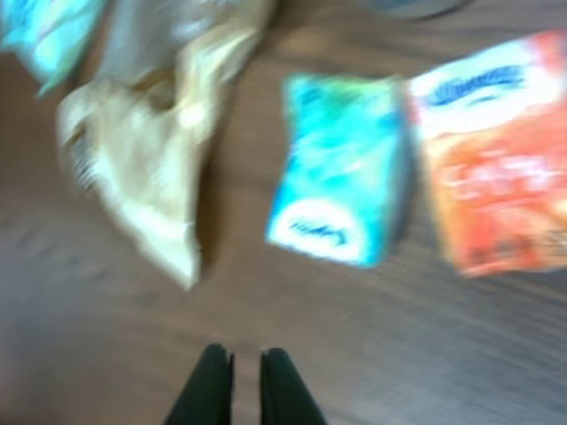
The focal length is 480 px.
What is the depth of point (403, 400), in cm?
21.2
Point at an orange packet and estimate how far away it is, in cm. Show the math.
Pixel: (521, 188)
Edge pixels: (482, 53), (544, 268)
Span in the image = sqrt((544 - 482)**2 + (268 - 53)**2) = 224 px
Actual span ~ 7.3 cm
Distance = focal length * actual span / span in the image = 480 * 7.3 / 224 = 15.6 cm
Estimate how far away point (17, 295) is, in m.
0.40
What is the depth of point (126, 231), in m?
0.31
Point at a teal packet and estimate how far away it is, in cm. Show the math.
Pixel: (341, 194)
Edge pixels: (331, 259), (352, 77)
Span in the image = sqrt((352 - 331)**2 + (259 - 77)**2) = 183 px
Actual span ~ 7.3 cm
Distance = focal length * actual span / span in the image = 480 * 7.3 / 183 = 19.1 cm
